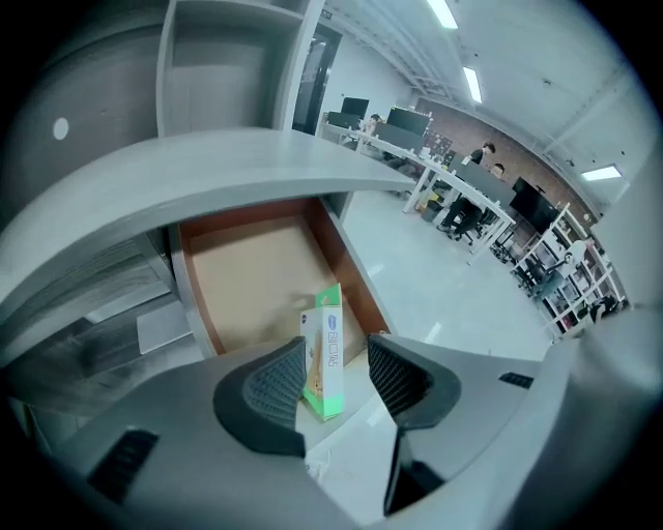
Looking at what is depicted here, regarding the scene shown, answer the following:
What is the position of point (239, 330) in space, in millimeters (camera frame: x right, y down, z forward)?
(-111, 82, 162)

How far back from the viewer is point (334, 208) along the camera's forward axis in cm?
22.3

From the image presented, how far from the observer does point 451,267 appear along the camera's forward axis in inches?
57.97

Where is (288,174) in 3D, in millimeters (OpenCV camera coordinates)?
(-29, -57, 92)

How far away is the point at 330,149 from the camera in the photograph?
20.0 cm

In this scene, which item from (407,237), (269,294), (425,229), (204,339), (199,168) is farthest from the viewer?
(425,229)

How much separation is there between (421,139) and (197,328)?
240.2 centimetres

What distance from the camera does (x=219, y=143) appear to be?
128 mm

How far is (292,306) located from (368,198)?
210.4 centimetres

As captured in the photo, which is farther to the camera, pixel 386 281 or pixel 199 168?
pixel 386 281

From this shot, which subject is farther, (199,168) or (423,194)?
(423,194)

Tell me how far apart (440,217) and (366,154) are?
1547 millimetres

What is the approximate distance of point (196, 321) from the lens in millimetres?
99

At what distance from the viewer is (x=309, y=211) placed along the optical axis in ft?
0.808

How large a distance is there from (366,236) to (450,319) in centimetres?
98.1

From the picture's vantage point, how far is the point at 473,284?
1.408 metres

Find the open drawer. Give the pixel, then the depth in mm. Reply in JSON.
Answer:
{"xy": [250, 269], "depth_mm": 192}

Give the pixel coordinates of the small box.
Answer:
(326, 342)

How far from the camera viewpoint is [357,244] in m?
1.267
